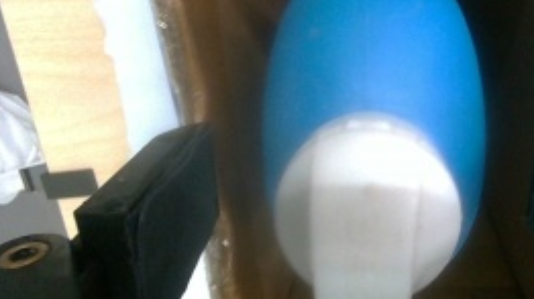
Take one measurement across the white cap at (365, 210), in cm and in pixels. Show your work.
True span: about 3.2 cm
Edge pixels: (320, 129), (412, 294)
Apparent span = sqrt((412 - 320)^2 + (294 - 129)^2) = 189 px
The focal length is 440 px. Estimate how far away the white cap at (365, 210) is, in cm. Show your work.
Depth = focal length * true span / apparent span = 440 * 3.2 / 189 = 7.4 cm
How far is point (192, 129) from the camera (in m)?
0.09
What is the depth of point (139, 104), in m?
0.29
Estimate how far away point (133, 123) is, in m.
0.30
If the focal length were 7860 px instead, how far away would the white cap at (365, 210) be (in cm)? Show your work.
Depth = focal length * true span / apparent span = 7860 * 3.2 / 189 = 133.1 cm
